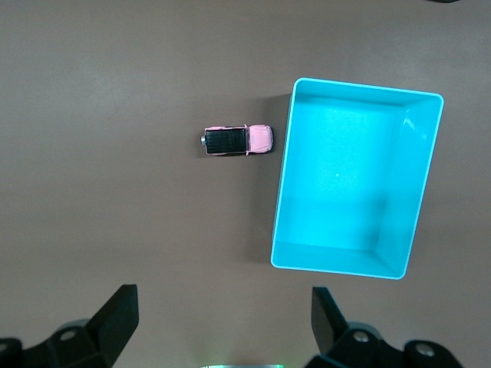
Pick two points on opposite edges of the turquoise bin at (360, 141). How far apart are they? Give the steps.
Actual span ~ 24.4 cm
Opposite edges: (282, 170), (423, 189)
Span in pixels = sqrt((423 - 282)**2 + (189 - 170)**2) = 142 px
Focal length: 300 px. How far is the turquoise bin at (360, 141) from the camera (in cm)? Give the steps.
Depth = focal length * actual span / span in pixels = 300 * 24.4 / 142 = 51.5 cm
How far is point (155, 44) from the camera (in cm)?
54.6
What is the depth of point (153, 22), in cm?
54.0
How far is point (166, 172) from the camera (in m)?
0.586
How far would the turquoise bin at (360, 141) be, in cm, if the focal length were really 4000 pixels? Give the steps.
Depth = focal length * actual span / span in pixels = 4000 * 24.4 / 142 = 687.3 cm
